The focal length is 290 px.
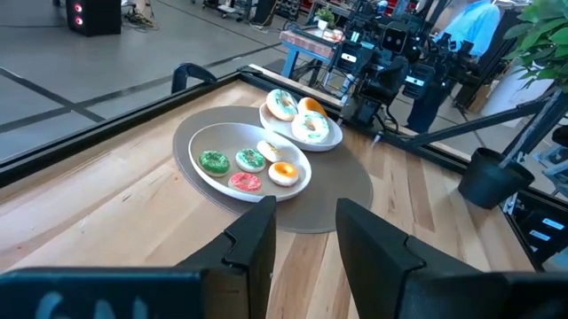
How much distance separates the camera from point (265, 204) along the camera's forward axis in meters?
0.098

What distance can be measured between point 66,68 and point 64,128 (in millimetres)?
967

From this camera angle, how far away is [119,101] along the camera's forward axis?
2.256 meters

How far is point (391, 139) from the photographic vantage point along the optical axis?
30.34 inches

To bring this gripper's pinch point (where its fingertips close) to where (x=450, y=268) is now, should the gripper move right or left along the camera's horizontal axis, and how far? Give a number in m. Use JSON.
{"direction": "right", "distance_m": 0.024}

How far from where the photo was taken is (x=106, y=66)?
2.677m

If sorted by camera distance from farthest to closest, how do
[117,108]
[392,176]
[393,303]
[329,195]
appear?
[117,108], [392,176], [329,195], [393,303]

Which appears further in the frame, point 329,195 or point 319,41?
point 319,41

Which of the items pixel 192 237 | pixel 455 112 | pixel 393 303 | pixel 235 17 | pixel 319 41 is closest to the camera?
pixel 393 303

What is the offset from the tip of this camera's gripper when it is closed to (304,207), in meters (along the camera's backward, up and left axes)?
(-0.342, -0.053, -0.019)

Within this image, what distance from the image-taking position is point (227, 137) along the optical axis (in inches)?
20.32

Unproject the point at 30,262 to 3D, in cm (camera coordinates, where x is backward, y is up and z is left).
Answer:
(-26.9, -9.5, 24.2)

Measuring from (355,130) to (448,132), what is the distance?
0.232m

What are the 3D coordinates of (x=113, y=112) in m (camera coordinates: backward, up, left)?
(-2.101, 0.362, 1.274)

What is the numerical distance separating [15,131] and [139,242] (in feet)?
6.368

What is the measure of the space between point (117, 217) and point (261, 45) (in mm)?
4911

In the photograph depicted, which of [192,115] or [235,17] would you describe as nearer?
[192,115]

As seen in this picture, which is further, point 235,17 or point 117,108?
point 235,17

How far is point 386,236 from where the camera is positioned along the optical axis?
0.074 m

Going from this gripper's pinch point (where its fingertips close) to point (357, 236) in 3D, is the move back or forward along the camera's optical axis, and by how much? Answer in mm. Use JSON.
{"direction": "back", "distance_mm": 25}

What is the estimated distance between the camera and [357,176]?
578mm

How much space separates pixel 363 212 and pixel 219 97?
2.129 ft

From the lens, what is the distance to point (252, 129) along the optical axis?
1.784 ft

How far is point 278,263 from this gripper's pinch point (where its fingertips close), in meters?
0.266

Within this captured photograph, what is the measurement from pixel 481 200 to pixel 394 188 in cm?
21.8

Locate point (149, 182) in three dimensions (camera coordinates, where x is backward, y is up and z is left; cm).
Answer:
(-39.8, -2.8, 19.0)

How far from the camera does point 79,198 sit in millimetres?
341
